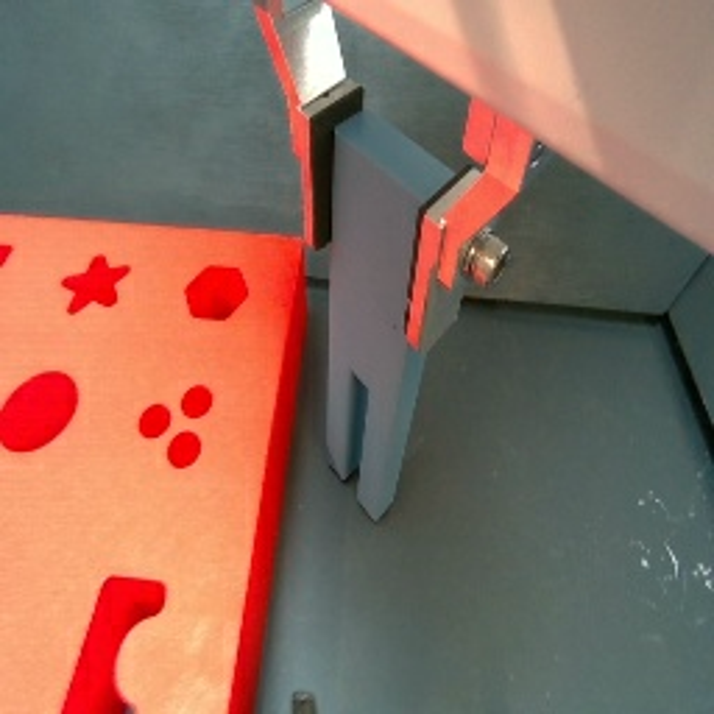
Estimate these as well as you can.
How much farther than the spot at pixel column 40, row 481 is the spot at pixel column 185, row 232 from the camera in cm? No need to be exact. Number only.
8
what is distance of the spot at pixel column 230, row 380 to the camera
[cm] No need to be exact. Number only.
22
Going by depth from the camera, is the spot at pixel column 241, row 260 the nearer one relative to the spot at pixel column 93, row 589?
No.
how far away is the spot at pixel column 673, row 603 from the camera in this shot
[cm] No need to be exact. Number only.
22
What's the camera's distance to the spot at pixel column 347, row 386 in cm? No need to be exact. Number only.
20
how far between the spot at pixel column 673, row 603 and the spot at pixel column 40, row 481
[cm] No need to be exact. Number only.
30
